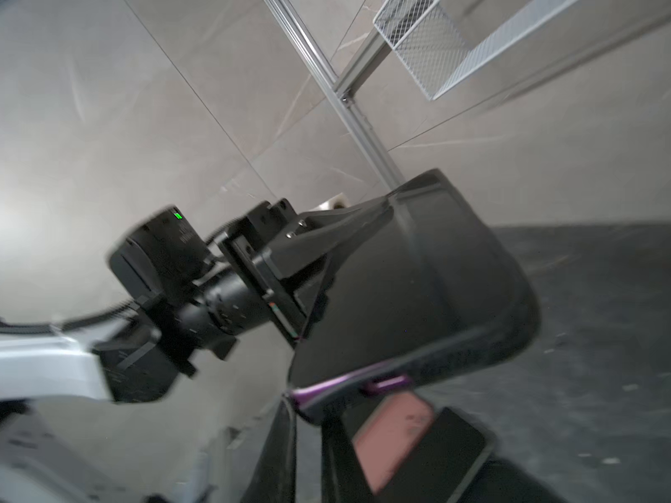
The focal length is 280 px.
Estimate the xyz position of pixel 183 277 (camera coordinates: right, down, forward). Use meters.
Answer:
(-0.124, 0.020, 0.217)

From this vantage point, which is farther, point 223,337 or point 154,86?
point 154,86

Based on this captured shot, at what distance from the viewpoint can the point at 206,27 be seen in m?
0.628

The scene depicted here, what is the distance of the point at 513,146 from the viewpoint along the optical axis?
507 millimetres

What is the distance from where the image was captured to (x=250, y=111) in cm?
67.1

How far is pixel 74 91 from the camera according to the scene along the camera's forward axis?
542 mm

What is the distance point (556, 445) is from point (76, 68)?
0.953 m

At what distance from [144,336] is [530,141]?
1.904ft

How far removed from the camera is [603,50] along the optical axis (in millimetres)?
356

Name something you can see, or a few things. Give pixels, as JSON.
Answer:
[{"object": "case", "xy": [412, 300]}]

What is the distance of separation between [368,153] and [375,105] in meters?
0.119

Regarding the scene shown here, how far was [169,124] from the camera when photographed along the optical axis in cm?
60.8

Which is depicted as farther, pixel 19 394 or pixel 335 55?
pixel 335 55

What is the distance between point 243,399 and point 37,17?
0.897 metres

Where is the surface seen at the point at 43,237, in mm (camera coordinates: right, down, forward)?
(-609, -28, 531)

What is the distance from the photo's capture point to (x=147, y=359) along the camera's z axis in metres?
0.211

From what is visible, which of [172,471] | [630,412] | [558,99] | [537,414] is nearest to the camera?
[630,412]

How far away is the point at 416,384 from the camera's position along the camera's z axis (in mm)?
66
